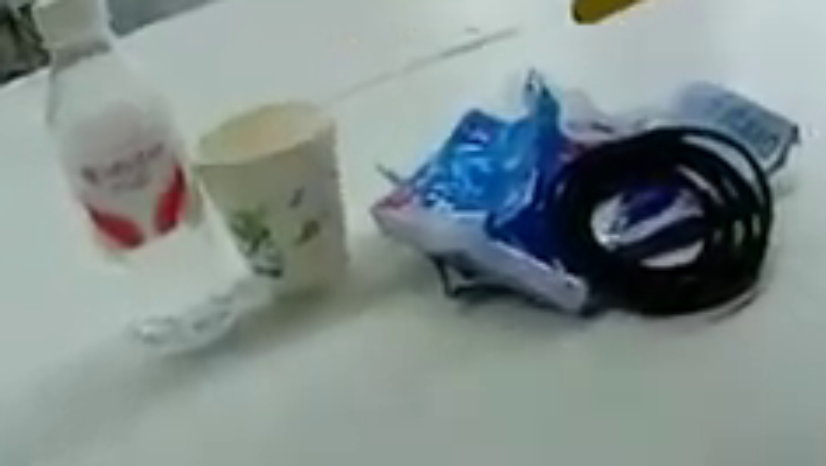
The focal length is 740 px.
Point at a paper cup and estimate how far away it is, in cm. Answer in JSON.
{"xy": [271, 159], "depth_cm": 32.4}
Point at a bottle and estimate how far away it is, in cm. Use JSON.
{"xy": [113, 134], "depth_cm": 29.1}
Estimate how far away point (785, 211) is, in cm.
34.2
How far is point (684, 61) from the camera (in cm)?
53.1
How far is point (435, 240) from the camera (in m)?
0.323
